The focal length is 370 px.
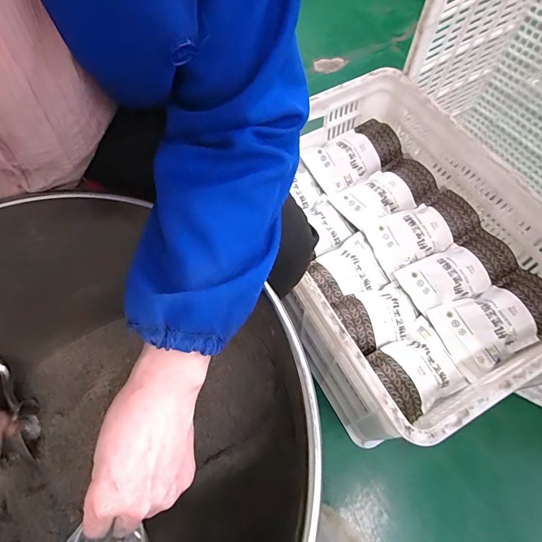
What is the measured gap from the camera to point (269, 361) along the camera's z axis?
51.3 centimetres

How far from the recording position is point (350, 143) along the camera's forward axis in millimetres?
828

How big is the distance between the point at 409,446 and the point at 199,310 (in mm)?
721

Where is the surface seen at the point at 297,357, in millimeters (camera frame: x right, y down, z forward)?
(23, 76, 324)

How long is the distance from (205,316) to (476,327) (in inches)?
22.07

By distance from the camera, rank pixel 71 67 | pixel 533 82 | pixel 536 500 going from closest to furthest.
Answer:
1. pixel 71 67
2. pixel 536 500
3. pixel 533 82

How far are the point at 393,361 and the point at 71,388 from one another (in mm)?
563

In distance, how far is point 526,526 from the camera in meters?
0.74

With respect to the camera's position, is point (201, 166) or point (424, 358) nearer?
point (201, 166)

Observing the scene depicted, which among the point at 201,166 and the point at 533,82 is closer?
the point at 201,166

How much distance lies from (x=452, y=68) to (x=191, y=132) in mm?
809

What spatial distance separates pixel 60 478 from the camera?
56.2cm

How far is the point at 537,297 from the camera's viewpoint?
65.4 centimetres

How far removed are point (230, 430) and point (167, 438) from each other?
28.4 cm

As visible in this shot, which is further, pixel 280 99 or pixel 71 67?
pixel 280 99

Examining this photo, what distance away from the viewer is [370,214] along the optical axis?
0.77 metres

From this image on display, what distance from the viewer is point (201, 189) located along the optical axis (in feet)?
1.02

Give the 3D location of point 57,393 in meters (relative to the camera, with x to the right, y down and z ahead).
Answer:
(-0.377, 0.216, 0.652)

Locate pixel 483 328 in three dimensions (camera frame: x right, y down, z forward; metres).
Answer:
(0.376, 0.102, 0.655)

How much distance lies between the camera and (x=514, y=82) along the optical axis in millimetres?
960

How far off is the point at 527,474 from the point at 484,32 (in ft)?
3.13

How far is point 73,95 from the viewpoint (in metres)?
0.27

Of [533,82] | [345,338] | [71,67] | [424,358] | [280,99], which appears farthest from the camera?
[533,82]
